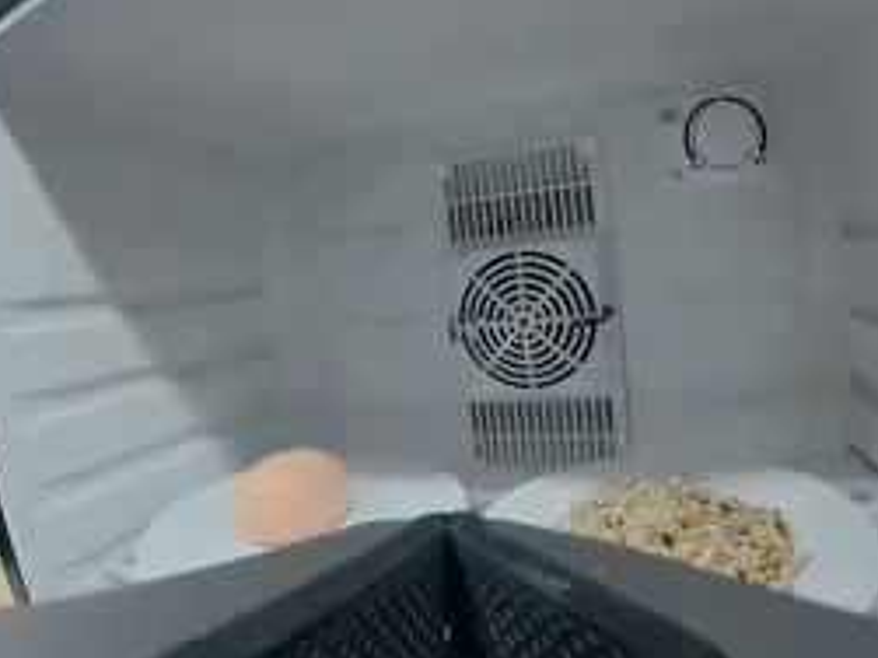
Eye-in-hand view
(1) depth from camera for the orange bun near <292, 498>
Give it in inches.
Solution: ~8.7 inches
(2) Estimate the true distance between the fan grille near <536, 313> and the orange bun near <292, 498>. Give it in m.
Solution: ~0.164 meters
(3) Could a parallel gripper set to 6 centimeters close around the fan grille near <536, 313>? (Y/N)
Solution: N
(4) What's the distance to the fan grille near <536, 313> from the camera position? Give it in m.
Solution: ~0.302 meters
